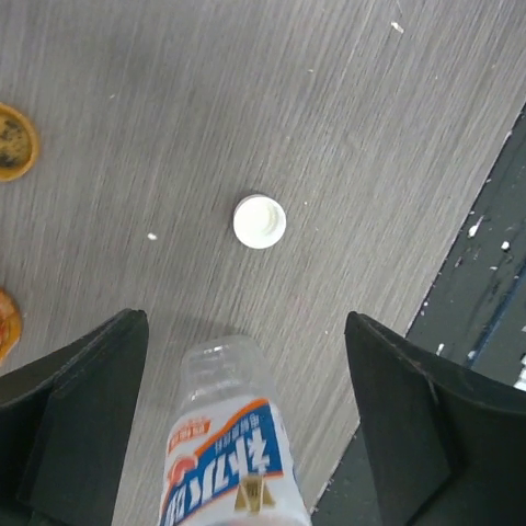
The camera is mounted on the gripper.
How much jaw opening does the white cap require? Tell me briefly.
The estimated width of the white cap is 0.031 m.

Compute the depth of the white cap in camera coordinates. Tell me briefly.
The camera is separated from the white cap by 0.255 m.

